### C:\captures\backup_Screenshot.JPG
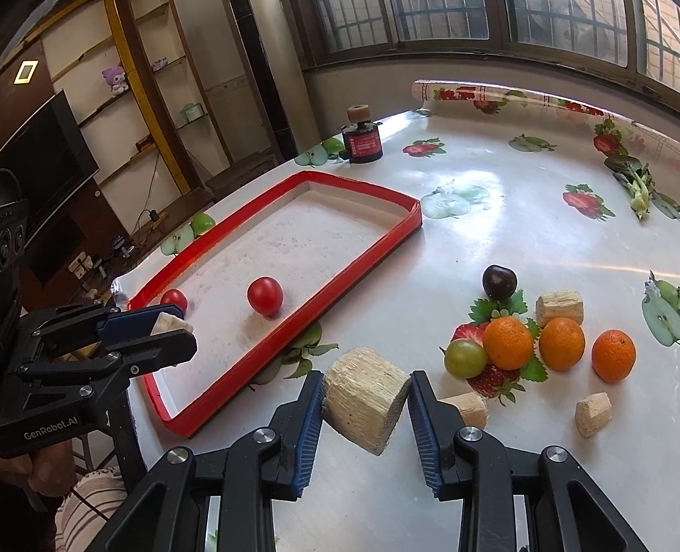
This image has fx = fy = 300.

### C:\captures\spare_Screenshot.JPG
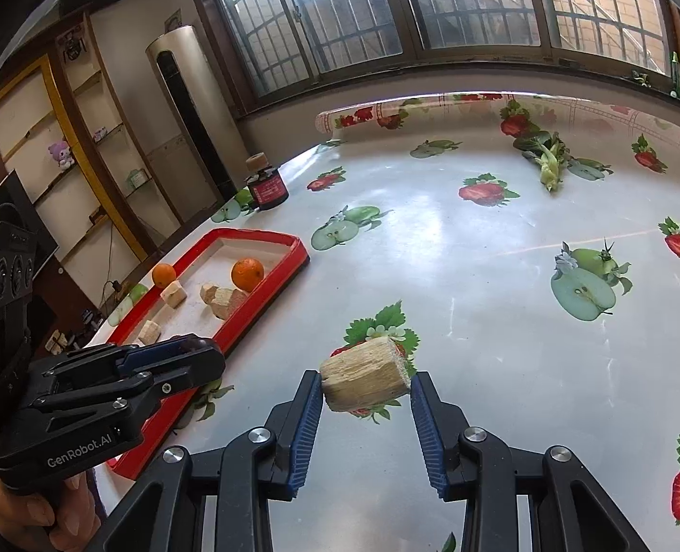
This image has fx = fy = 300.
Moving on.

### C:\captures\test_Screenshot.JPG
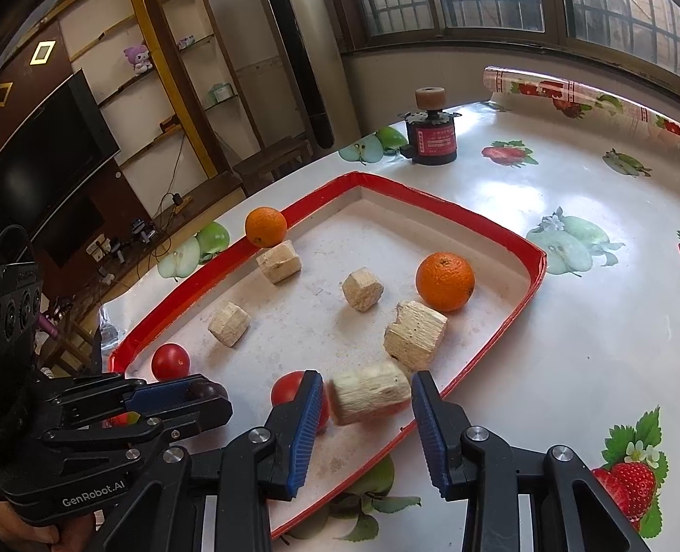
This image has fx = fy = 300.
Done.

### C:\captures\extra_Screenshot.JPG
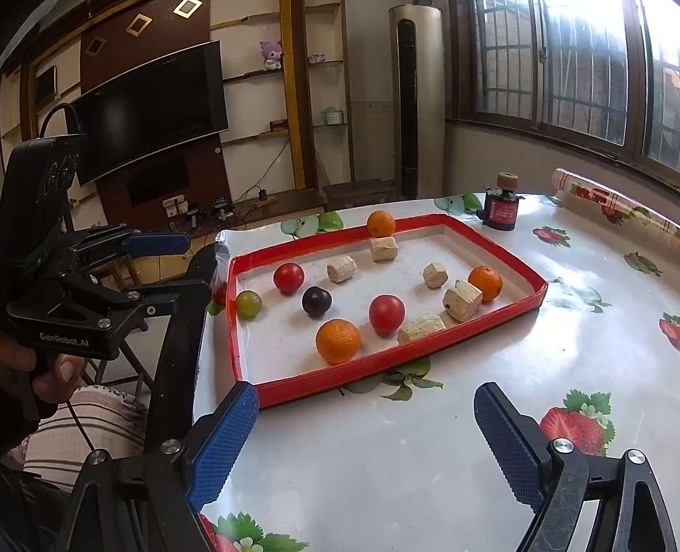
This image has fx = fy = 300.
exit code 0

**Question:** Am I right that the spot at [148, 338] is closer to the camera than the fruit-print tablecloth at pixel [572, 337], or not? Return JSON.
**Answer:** {"estimate": false}

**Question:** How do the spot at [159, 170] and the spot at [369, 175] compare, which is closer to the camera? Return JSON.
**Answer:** {"estimate": "spot at [159, 170]"}

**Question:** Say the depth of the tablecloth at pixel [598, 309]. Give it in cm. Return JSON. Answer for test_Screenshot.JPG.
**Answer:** {"estimate_cm": 14}

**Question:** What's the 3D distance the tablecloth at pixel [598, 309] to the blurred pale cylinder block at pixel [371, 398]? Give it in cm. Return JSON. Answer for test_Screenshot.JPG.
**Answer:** {"estimate_cm": 17}

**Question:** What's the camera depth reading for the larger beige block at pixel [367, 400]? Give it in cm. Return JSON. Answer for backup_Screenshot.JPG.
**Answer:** {"estimate_cm": 9}

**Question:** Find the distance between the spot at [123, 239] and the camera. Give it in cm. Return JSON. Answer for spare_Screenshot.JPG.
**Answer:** {"estimate_cm": 172}

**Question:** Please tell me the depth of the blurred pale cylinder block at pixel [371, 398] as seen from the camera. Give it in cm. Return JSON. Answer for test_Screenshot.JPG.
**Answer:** {"estimate_cm": 12}

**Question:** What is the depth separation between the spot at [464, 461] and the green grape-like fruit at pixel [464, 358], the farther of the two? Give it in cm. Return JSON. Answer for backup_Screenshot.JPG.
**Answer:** {"estimate_cm": 10}

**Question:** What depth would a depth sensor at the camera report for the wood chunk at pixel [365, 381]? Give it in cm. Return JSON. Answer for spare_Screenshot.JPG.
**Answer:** {"estimate_cm": 11}

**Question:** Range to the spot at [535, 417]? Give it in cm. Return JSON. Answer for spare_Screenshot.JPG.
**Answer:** {"estimate_cm": 13}

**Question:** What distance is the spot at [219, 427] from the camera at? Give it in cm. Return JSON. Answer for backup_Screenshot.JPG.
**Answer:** {"estimate_cm": 19}

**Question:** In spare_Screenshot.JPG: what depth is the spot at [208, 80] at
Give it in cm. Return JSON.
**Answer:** {"estimate_cm": 153}

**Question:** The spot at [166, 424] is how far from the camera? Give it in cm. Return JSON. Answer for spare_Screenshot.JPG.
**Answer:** {"estimate_cm": 20}

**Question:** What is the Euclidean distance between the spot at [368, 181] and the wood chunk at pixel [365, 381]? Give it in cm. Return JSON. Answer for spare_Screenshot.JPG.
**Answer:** {"estimate_cm": 37}

